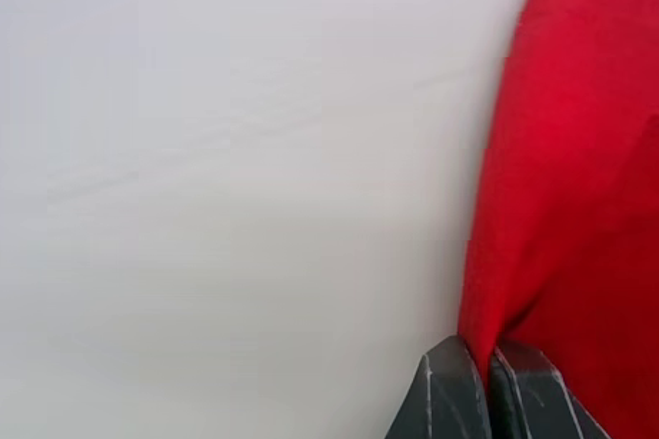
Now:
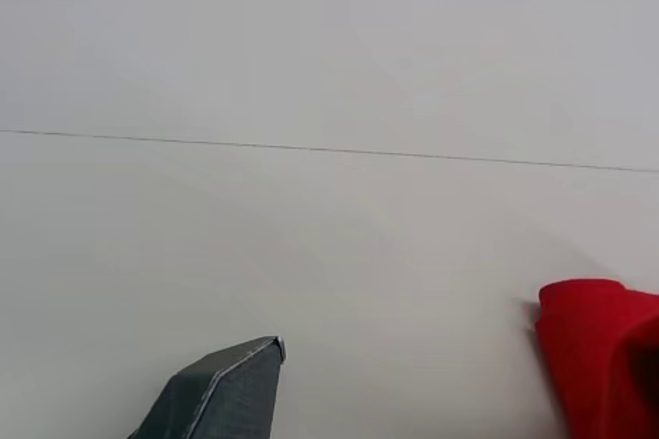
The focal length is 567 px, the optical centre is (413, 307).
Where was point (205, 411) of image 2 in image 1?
on the gripper
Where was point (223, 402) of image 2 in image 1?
on the gripper
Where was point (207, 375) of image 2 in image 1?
on the gripper
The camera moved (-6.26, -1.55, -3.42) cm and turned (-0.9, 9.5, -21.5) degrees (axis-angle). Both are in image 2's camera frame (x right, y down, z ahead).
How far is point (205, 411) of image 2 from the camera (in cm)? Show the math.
Match in image 1: it moves with the camera, so can't triangulate
Depth by eye ~ 6.7 cm
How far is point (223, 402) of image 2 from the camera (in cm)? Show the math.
Match in image 1: it moves with the camera, so can't triangulate
Depth by eye ~ 7.2 cm
